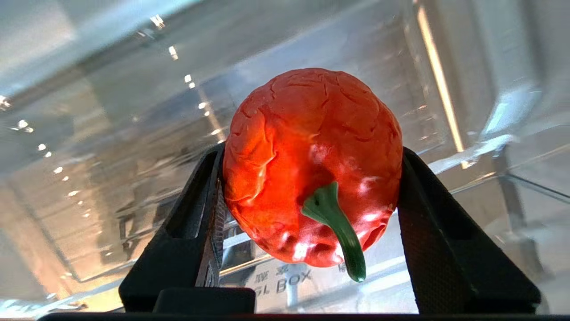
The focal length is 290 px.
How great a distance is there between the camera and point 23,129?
1.040 ft

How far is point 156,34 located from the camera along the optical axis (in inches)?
11.41

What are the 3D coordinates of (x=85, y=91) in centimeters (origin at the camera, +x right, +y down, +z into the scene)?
(-21.3, -7.6, 30.4)

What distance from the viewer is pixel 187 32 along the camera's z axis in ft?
0.947

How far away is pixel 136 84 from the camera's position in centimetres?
30.2

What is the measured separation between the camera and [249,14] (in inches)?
11.14

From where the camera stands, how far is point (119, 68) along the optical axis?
298 millimetres

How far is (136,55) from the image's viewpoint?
0.294 meters

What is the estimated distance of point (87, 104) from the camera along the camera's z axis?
0.308 meters

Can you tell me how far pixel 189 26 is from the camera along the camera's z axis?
0.943 feet
